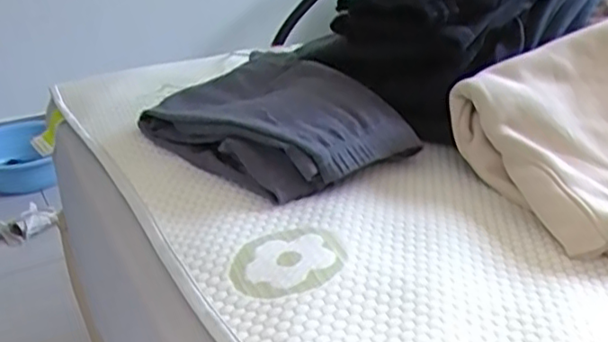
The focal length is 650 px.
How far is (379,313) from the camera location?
1.643 ft

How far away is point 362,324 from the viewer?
1.603ft

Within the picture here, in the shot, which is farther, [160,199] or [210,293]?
[160,199]

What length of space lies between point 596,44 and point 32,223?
1423mm

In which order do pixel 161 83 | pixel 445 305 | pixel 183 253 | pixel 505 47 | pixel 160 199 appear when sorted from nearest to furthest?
pixel 445 305
pixel 183 253
pixel 160 199
pixel 505 47
pixel 161 83

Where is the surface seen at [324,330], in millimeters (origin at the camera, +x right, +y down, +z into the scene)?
(15, 119, 481)

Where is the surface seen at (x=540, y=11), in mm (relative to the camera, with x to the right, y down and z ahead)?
(288, -195, 787)

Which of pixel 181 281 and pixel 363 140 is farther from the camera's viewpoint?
pixel 363 140

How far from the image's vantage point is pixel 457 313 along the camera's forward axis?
0.499 meters

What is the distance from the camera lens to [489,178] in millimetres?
690

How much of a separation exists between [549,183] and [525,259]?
0.268 ft

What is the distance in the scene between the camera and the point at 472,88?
0.679 metres

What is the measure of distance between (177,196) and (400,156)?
24.7cm

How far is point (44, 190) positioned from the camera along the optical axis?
2006 millimetres

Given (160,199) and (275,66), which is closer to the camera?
(160,199)

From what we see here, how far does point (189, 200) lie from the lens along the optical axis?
0.651 m

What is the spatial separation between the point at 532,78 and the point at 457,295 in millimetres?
311

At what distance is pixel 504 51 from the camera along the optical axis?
0.751 m

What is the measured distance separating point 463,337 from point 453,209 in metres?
0.195

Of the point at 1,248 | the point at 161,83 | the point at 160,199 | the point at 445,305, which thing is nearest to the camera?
the point at 445,305

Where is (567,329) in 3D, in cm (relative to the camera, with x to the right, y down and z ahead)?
(20.0, 12.1, 49.1)

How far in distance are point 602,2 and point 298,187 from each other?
48.8 centimetres

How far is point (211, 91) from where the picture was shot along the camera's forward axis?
0.764 m
